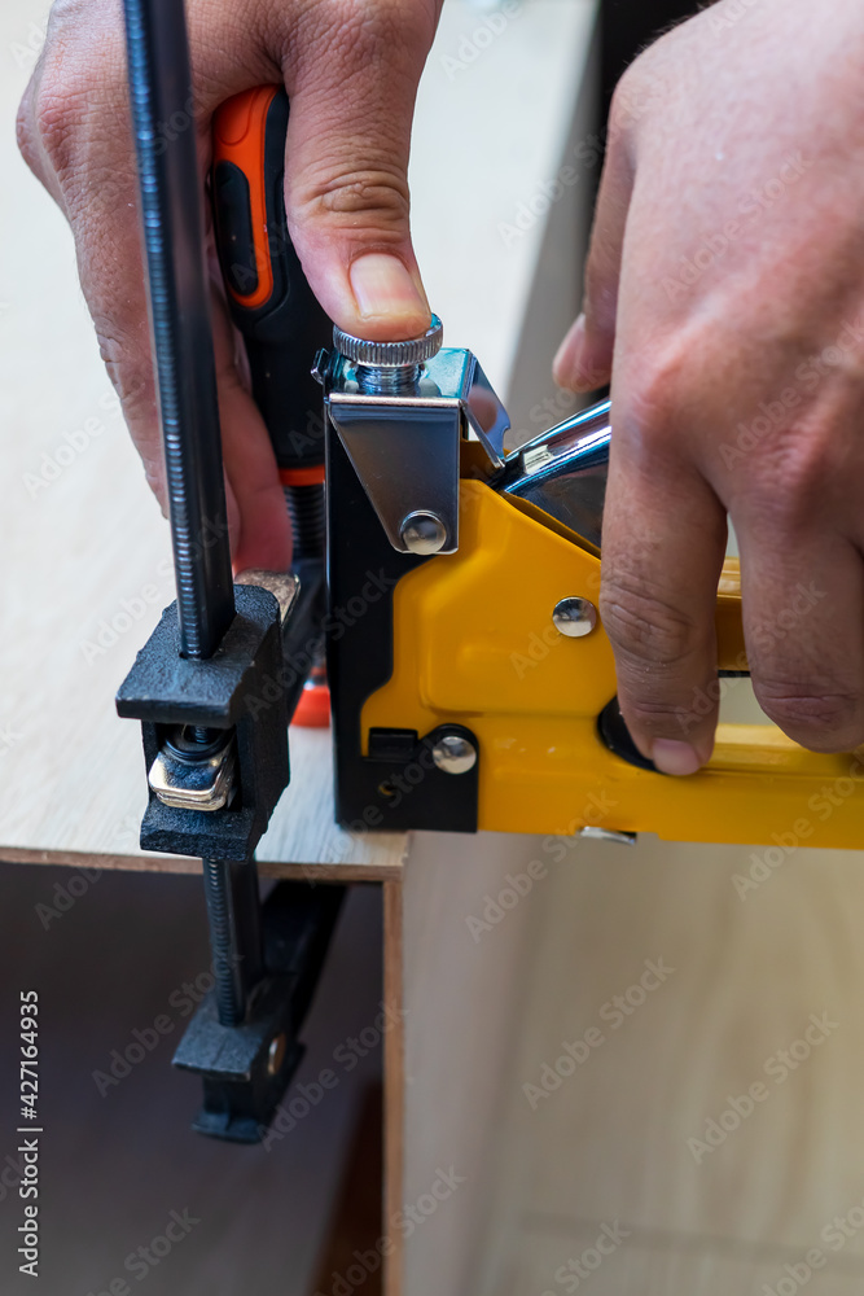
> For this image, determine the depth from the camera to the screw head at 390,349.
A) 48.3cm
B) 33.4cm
B
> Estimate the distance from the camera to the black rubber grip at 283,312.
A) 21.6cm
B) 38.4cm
B
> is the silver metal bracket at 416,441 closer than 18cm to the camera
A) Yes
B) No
B
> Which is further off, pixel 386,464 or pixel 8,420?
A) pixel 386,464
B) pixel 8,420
B
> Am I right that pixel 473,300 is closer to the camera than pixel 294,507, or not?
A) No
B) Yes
A
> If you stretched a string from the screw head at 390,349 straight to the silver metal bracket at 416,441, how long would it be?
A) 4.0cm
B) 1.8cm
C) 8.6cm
B
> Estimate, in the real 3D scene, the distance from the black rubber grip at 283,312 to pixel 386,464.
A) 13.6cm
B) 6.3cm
B
